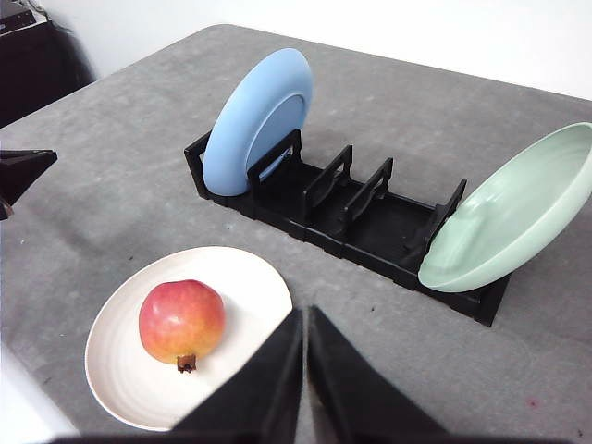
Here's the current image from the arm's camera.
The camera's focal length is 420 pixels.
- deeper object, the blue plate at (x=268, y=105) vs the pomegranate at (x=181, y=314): The blue plate
